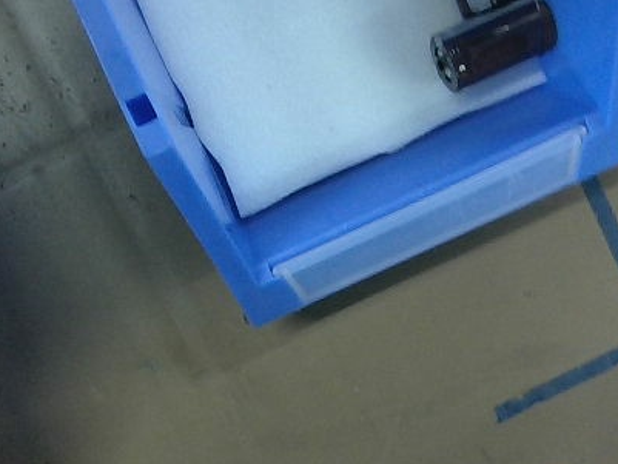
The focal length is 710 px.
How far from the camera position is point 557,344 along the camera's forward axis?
0.412 metres

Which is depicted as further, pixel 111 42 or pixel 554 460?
pixel 554 460

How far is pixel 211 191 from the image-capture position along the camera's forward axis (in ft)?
1.043

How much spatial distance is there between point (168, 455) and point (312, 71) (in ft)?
0.751

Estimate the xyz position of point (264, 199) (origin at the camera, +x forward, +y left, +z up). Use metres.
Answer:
(0.379, 0.024, 0.017)

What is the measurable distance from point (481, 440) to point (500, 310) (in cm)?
7.6

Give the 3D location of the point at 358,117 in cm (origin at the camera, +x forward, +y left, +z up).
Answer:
(38.1, -2.6, 6.1)

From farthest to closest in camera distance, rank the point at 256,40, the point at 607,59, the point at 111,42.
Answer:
the point at 256,40
the point at 607,59
the point at 111,42

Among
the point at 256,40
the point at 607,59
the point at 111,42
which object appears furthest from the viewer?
the point at 256,40

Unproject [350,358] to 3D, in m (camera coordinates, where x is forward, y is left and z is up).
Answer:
(0.405, -0.023, -0.071)

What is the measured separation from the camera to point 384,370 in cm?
40.7

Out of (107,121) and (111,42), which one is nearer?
(111,42)

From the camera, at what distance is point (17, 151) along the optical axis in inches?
14.97

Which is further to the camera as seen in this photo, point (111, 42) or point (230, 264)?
point (230, 264)

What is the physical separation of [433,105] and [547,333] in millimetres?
145

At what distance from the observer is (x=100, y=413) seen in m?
0.398

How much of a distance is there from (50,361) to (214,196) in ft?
0.502

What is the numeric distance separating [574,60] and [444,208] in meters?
0.093

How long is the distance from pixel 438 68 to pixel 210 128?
0.400 feet

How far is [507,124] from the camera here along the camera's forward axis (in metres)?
0.366

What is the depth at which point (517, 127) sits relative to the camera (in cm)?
36.1

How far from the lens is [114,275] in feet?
1.282

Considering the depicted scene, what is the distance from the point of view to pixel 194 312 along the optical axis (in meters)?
0.396
